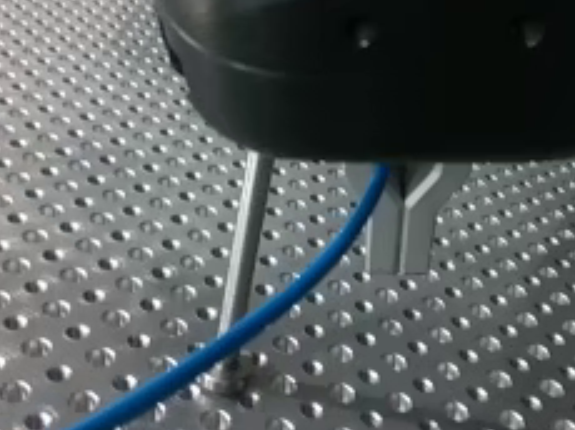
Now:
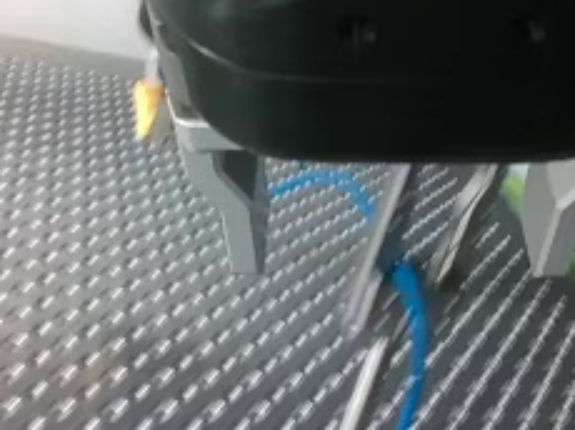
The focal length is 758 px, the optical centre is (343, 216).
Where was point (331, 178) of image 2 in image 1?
hidden
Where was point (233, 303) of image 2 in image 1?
hidden
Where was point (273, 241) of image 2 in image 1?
hidden
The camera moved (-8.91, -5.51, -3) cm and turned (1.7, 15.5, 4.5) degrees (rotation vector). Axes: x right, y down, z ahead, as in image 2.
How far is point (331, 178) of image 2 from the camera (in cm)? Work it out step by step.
In image 1: hidden, so can't triangulate
Depth ≈ 58.1 cm
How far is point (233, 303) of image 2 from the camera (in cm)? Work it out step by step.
In image 1: hidden, so can't triangulate
Depth ≈ 40.1 cm
